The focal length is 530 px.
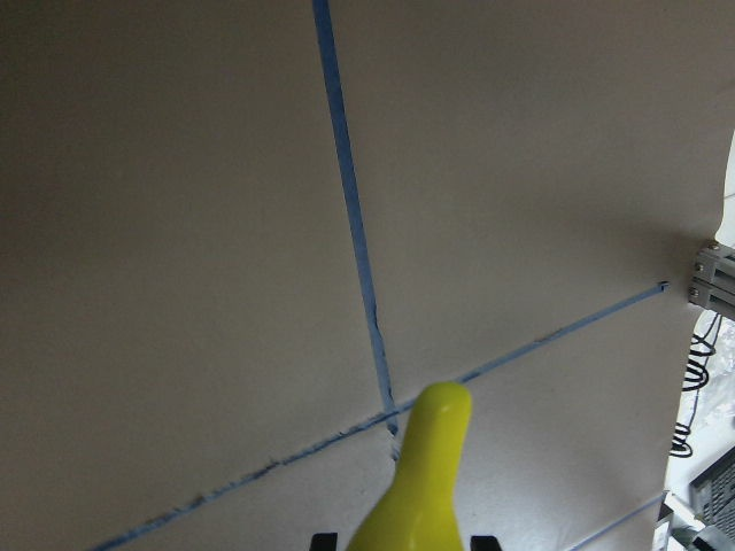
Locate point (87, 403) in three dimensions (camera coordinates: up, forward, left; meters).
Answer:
(-0.083, 0.354, 0.186)

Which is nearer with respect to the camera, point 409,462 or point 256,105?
point 409,462

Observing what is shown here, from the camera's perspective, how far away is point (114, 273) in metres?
0.327

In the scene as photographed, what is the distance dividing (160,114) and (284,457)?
28.8 centimetres

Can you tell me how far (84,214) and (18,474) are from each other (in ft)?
0.617

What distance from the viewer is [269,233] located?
1.178 feet

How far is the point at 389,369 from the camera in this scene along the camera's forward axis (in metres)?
0.458

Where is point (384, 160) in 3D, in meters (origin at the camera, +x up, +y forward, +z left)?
(0.083, 0.373, -0.011)

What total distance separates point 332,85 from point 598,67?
0.223 metres

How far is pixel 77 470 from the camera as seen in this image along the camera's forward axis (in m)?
0.371

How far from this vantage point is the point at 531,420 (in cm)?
57.8

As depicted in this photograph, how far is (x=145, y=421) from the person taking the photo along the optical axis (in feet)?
1.241

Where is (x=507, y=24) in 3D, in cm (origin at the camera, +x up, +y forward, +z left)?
(17.5, 36.8, -9.6)

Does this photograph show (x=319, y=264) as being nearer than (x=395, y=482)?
No

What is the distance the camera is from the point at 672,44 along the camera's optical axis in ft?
1.436

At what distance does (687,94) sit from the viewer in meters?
0.470

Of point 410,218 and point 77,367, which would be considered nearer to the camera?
point 77,367

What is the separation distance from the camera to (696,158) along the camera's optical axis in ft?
1.677

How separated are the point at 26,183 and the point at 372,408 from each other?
0.310 m

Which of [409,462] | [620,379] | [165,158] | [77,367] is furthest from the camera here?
[620,379]

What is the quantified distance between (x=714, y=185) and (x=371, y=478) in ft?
1.478

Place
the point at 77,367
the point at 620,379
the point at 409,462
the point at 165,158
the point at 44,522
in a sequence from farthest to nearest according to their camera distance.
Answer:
the point at 620,379
the point at 44,522
the point at 77,367
the point at 165,158
the point at 409,462

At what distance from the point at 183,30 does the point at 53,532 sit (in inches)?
13.96
